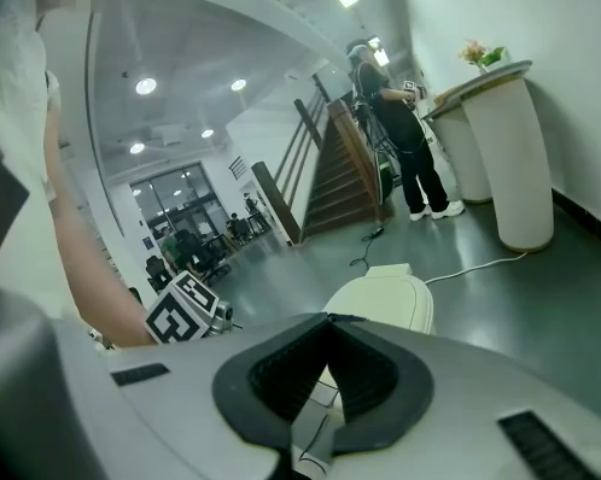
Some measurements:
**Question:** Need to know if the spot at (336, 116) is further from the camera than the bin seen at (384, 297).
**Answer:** yes

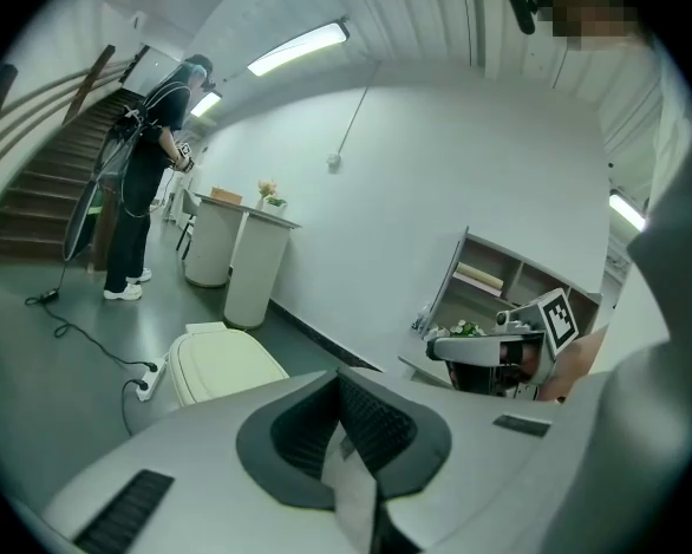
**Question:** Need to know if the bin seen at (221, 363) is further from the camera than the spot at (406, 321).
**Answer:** no

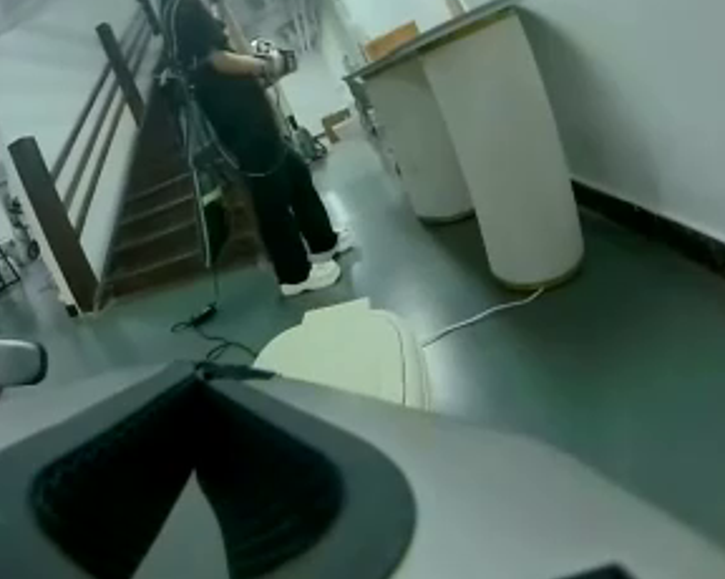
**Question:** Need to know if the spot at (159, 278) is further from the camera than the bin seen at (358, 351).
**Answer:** yes

